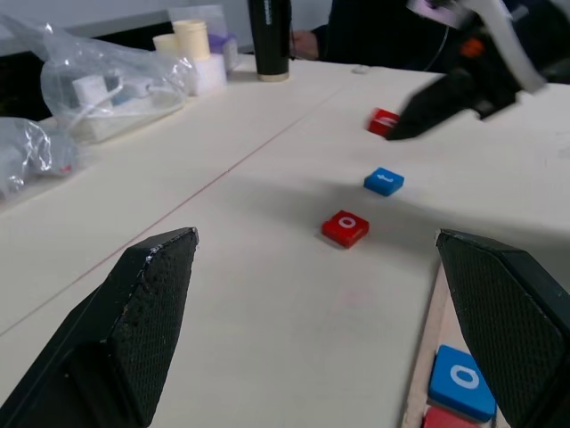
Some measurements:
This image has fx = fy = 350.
Is pixel 381,187 more than 80 centimeters from where the picture was taken? True or false?
=> false
Looking at this photo, what's the depth of pixel 489,253 in centimetres?
=> Maybe 7.8 centimeters.
Out of pixel 372,407 and pixel 44,91, which is closer in?
=> Pixel 372,407 sits closer.
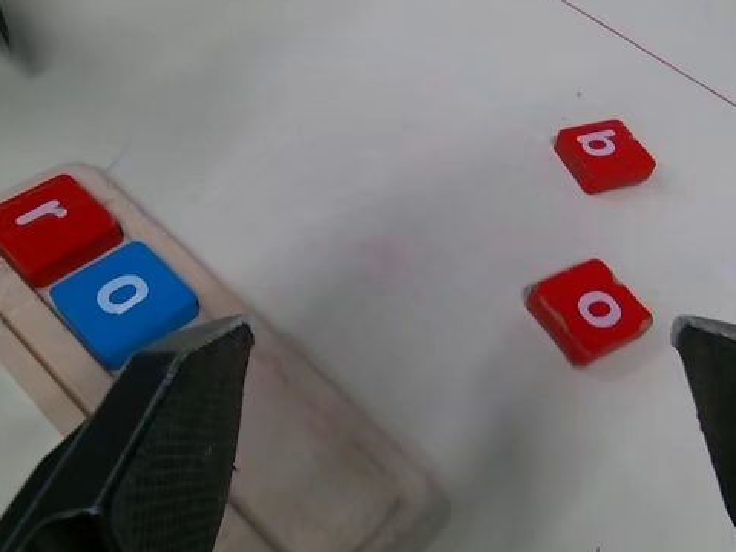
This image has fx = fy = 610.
Is pixel 669,198 more than 10 centimeters from where the picture was taken? True or false?
=> true
Looking at this photo, what's the depth of pixel 407,528 in centimetres?
=> Maybe 16.3 centimeters.
Out of pixel 106,433 and pixel 137,241, which is closer in?
=> Pixel 106,433 sits closer.
